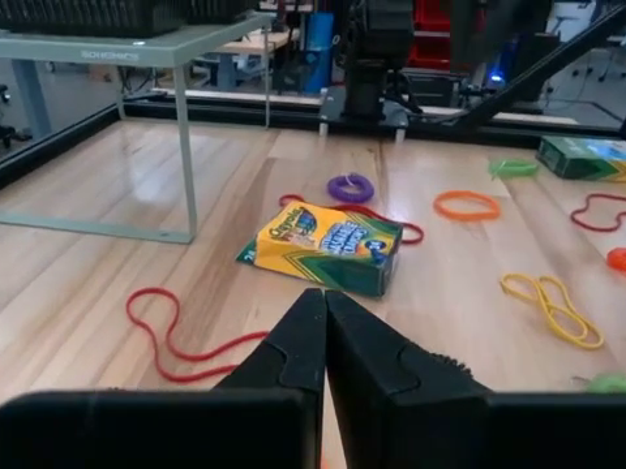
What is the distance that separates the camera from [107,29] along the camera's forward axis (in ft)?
0.974

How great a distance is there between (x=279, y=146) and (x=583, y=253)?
14.01 inches

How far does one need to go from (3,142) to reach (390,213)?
2.937 meters

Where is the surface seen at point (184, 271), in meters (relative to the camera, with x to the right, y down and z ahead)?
(-0.098, 0.028, 0.316)

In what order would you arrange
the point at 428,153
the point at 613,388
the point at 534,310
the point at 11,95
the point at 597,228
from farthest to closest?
the point at 11,95 > the point at 428,153 > the point at 597,228 > the point at 534,310 > the point at 613,388

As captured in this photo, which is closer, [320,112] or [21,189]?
[21,189]

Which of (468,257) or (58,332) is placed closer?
(58,332)

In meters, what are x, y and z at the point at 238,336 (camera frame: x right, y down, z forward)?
(-0.047, 0.064, 0.263)

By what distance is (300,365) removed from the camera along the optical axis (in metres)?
0.067

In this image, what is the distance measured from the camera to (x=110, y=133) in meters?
0.570

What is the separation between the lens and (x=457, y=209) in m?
0.432

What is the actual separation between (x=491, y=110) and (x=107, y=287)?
0.531 m

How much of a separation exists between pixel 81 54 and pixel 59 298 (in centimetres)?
16.8

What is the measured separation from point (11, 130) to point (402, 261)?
9.899 ft

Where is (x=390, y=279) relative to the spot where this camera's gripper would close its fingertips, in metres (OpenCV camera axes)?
(0.055, 0.014, 0.214)

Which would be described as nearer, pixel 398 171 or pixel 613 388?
pixel 613 388

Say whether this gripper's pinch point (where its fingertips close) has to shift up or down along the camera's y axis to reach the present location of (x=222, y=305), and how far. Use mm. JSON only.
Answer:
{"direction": "down", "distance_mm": 29}

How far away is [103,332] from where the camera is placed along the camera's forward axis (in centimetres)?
25.6

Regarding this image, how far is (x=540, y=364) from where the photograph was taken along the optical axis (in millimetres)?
261

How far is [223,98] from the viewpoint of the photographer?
0.667 metres

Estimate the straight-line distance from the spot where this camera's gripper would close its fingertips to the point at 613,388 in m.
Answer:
0.224

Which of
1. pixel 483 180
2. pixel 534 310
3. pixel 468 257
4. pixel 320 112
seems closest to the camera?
pixel 534 310

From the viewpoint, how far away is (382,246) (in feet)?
1.037

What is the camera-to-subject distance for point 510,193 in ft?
1.542

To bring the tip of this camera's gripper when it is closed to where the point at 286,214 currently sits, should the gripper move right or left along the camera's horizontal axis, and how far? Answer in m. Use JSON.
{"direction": "left", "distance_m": 0.026}

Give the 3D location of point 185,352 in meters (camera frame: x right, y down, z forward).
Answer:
(-0.076, 0.071, 0.248)

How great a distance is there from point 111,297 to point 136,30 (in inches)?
7.60
